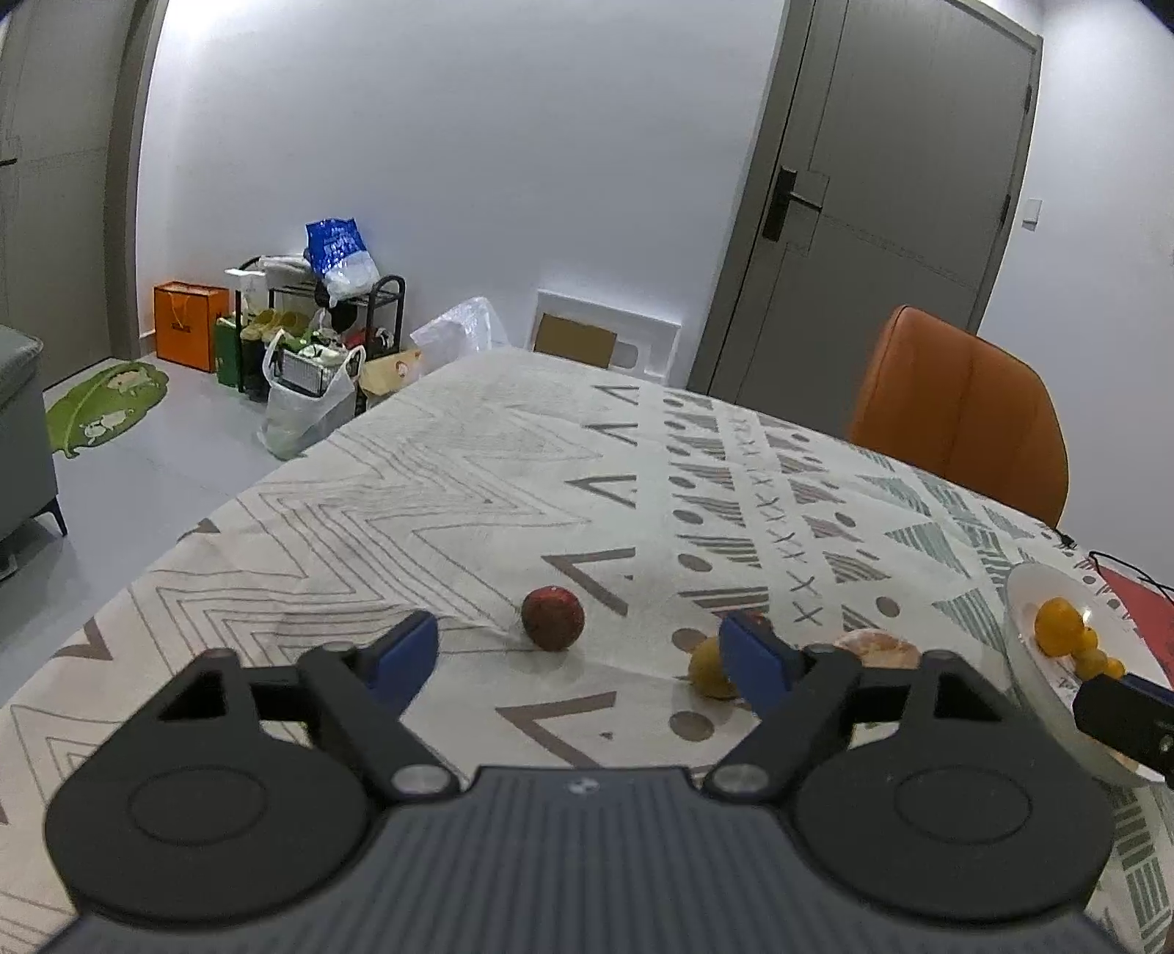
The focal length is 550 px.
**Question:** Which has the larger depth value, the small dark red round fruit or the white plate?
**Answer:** The white plate

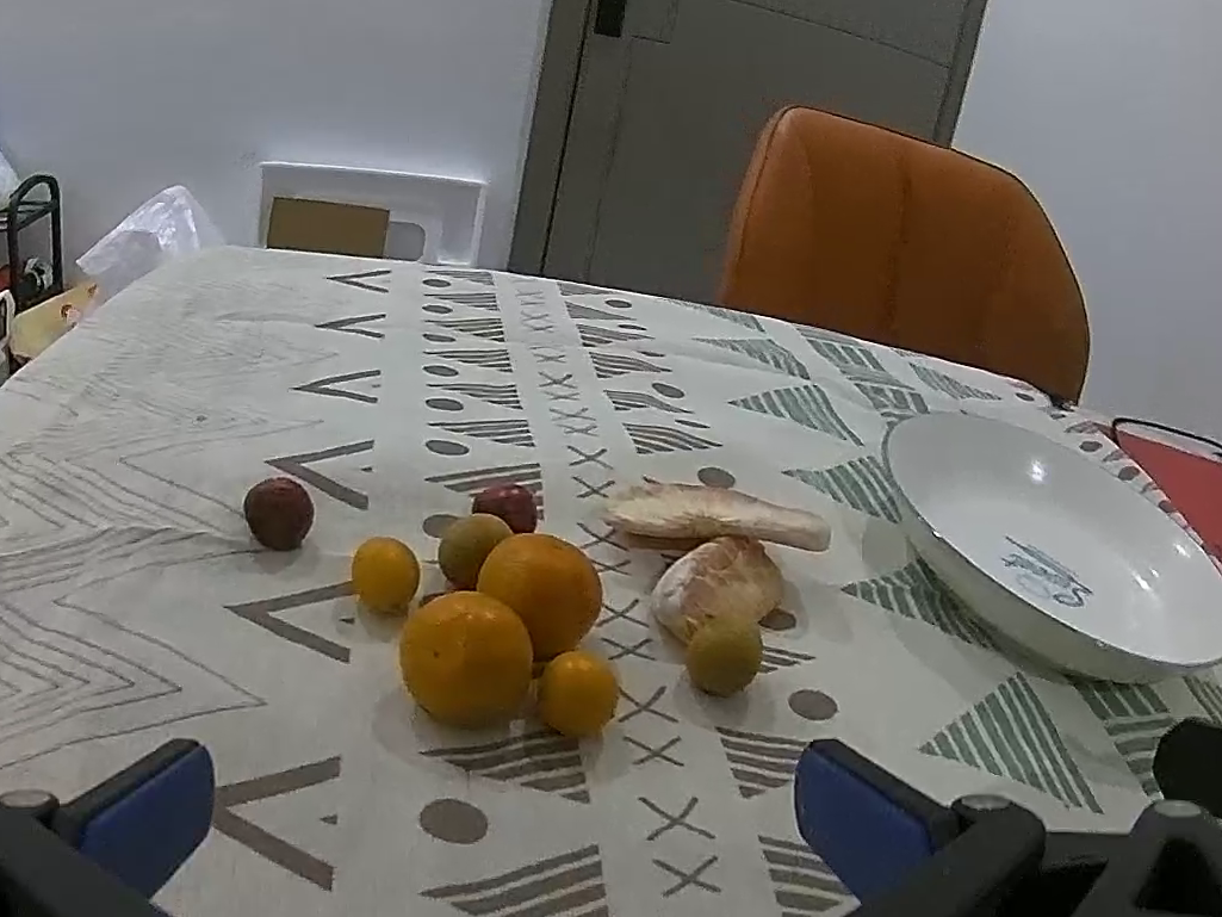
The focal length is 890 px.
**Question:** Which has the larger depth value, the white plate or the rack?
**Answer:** The rack

